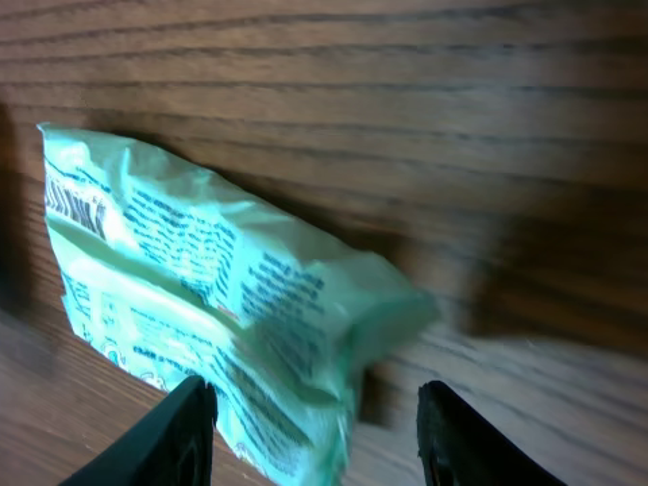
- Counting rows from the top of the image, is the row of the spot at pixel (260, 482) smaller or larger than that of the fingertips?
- Larger.
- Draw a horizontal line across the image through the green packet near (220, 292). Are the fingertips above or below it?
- Below.
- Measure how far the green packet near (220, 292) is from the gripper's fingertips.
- 1.4 in.
